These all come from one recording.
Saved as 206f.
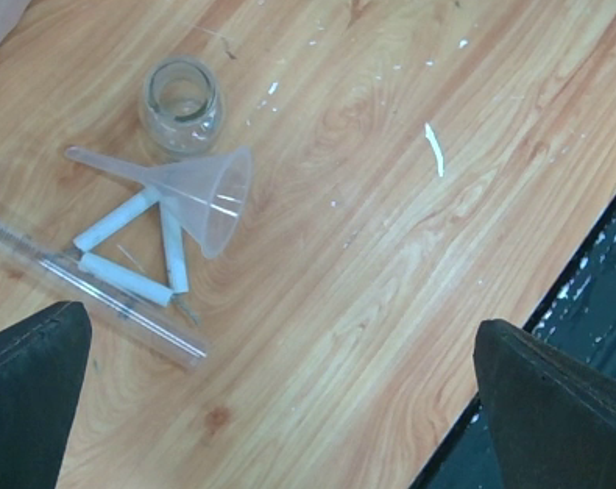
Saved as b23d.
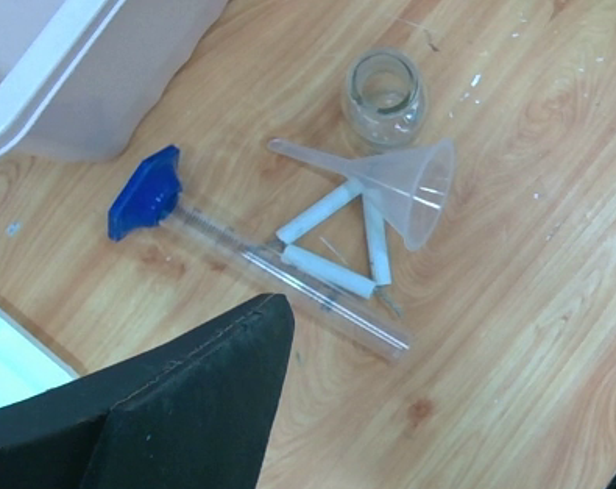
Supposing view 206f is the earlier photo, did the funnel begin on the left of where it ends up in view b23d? Yes.
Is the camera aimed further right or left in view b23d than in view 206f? Left.
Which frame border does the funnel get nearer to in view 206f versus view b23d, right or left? Left.
